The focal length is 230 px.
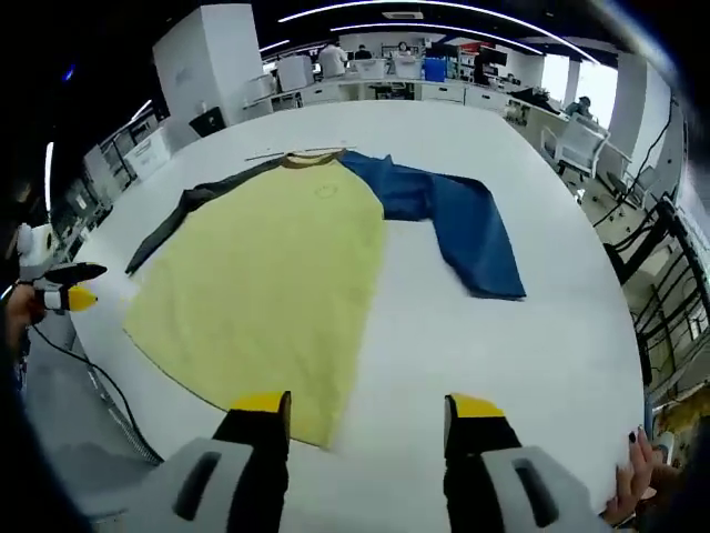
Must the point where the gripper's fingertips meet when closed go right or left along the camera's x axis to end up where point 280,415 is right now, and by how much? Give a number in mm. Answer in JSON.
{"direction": "left", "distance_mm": 46}

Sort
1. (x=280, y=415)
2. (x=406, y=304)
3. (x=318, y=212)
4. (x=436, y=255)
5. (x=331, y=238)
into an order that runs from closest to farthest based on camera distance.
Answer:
(x=280, y=415), (x=406, y=304), (x=436, y=255), (x=331, y=238), (x=318, y=212)

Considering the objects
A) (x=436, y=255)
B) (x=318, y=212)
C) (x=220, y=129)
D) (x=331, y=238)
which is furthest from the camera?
(x=220, y=129)

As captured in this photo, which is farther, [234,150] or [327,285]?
[234,150]

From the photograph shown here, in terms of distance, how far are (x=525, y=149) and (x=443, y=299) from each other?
54.0cm

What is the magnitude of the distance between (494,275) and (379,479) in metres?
0.20

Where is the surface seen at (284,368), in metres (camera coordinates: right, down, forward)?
(-0.064, 0.067, 0.173)

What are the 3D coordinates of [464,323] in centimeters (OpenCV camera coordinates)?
(8.4, 3.3, 18.3)

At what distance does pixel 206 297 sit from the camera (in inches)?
8.76

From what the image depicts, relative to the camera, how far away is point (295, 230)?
10.57 inches

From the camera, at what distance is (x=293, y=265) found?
235mm

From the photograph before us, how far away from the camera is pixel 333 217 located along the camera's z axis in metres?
0.28

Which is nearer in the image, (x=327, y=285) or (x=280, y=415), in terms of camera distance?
(x=280, y=415)

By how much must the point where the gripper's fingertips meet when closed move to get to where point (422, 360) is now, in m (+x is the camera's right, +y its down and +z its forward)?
(0.033, 0.003, 0.042)

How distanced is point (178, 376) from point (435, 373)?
245 mm

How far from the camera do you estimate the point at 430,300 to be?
0.653ft

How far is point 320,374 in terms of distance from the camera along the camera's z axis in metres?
0.17

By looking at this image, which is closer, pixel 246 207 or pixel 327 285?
pixel 327 285

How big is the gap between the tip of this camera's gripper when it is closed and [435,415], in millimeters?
57

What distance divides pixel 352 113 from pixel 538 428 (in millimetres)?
857

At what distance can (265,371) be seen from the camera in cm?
17.2

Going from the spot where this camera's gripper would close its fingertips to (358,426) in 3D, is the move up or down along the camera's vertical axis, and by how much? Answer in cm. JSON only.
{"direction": "down", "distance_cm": 4.5}

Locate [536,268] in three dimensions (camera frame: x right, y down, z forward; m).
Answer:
(0.192, -0.019, 0.209)

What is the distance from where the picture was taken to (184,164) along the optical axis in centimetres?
62.9

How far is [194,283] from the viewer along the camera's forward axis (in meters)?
0.24

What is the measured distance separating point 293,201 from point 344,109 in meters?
0.64

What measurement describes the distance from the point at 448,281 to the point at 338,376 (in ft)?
0.42
